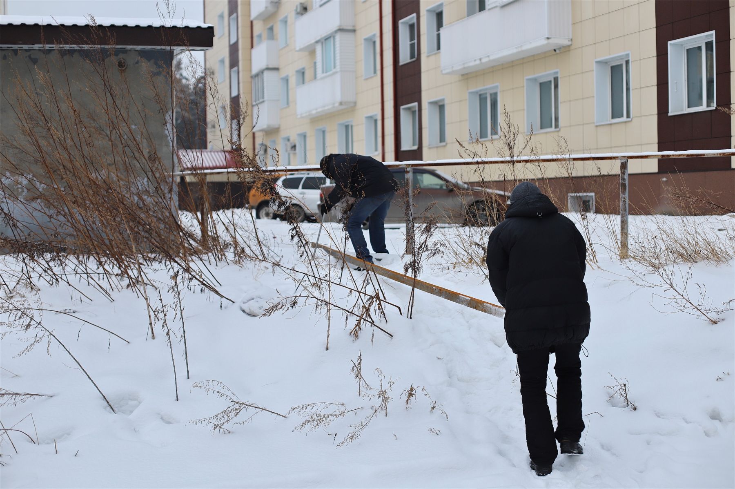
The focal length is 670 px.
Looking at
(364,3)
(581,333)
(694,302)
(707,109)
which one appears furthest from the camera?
(364,3)

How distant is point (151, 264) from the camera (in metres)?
6.28

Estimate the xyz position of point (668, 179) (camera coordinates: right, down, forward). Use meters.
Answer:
(5.85, -1.25, 13.05)

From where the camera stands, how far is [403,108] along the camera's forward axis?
71.9 ft

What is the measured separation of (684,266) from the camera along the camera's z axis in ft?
18.9

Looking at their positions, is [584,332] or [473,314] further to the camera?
[473,314]

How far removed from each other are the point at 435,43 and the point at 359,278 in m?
15.6

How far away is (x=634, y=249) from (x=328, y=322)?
3252mm

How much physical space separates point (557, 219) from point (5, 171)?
20.9 ft

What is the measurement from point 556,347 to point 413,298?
2237mm

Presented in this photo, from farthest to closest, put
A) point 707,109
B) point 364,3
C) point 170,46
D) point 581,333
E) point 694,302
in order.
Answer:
point 364,3, point 707,109, point 170,46, point 694,302, point 581,333

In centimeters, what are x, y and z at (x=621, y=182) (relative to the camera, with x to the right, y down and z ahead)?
(255, -62, 673)

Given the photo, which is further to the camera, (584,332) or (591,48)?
(591,48)

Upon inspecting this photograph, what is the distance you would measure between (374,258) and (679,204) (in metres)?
3.20

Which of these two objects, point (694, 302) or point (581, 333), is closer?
point (581, 333)

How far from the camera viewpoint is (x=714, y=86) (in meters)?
12.9

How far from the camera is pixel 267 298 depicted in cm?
567

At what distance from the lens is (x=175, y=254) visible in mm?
6316

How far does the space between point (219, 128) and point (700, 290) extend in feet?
14.6

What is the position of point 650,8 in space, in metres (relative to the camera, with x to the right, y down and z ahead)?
(5.89, -4.91, 13.96)

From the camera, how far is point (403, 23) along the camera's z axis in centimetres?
2166

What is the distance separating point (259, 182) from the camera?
5.17m

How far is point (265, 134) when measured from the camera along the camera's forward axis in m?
31.9
